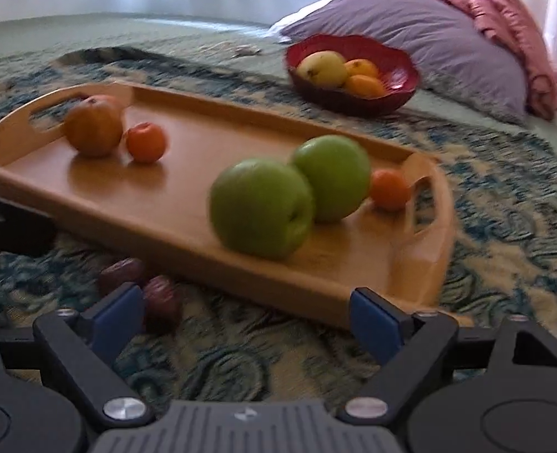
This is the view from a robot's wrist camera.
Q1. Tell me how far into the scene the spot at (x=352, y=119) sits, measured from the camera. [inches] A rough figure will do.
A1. 22 in

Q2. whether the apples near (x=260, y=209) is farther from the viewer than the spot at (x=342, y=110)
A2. nope

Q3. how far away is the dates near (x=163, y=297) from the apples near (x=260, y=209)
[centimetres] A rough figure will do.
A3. 6 cm

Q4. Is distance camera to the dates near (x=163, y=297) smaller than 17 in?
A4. yep

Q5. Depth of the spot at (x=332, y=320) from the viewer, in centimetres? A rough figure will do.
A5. 20 cm

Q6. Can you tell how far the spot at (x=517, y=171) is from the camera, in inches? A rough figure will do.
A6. 18 in

